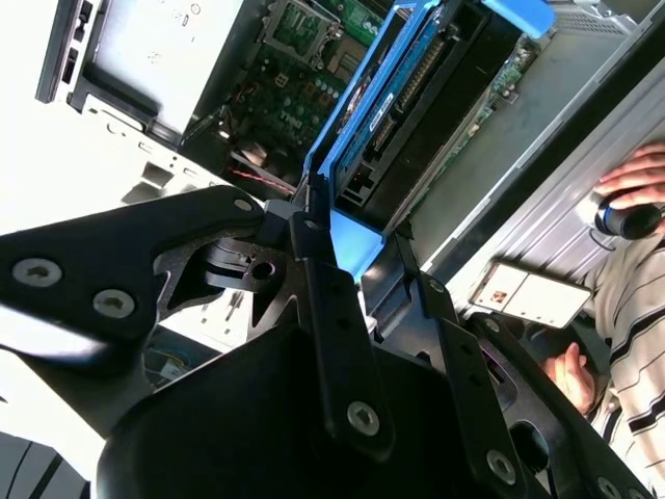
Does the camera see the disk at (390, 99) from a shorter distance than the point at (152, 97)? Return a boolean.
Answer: true
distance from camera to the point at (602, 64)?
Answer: 30.8 cm
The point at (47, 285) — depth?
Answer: 6.4 cm
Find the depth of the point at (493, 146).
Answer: 40.4 cm
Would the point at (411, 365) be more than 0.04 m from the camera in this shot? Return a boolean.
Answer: true
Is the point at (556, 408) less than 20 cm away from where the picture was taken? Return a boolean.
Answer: true
